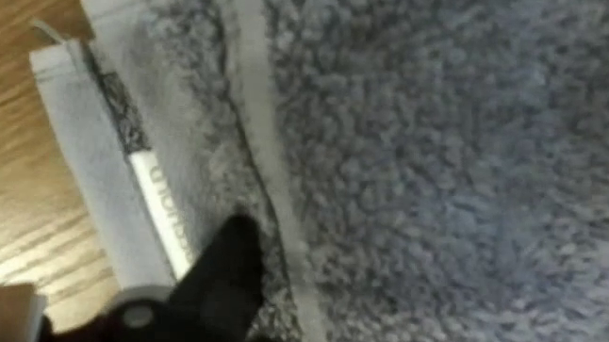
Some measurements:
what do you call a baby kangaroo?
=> a joey
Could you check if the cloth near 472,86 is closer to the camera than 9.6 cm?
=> Nope
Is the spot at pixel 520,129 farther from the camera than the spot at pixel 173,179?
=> Nope
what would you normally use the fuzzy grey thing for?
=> it's normally used for drying things off, like hands or dishes.
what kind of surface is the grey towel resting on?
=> a brown wooden surface
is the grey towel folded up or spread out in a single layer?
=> folded up
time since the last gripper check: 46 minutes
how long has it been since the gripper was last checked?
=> it's been 46 minutes since the last gripper check.
